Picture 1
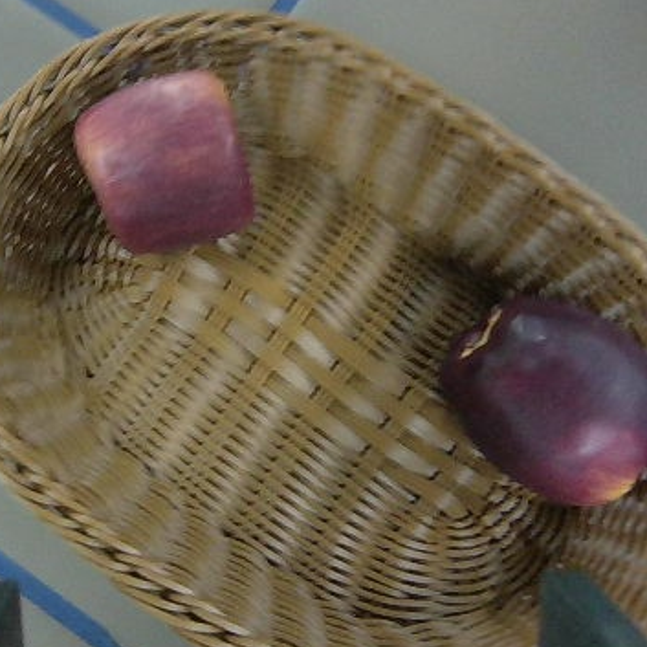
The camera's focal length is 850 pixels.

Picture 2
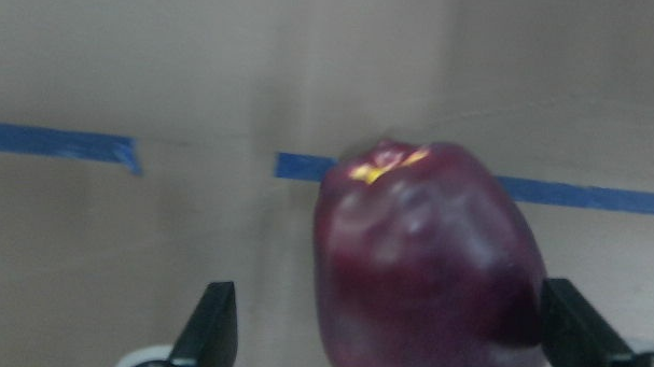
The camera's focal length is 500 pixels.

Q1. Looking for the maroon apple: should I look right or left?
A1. right

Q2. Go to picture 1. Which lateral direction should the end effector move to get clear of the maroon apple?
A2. right

